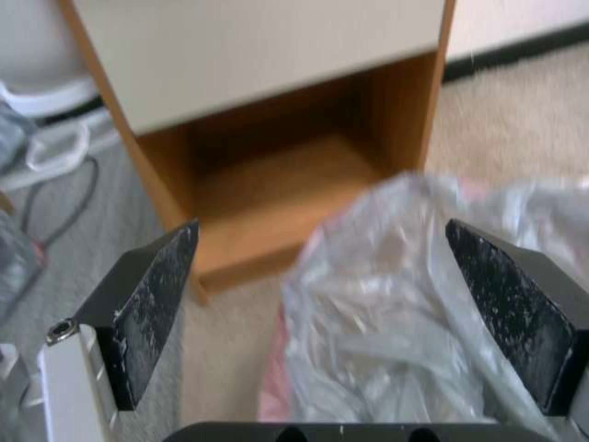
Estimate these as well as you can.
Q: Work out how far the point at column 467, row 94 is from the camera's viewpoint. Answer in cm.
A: approximately 78.4 centimeters
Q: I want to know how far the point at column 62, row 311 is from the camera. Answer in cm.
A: approximately 55.8 centimeters
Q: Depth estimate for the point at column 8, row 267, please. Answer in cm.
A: approximately 57.5 centimeters
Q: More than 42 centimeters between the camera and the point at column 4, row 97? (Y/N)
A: Y
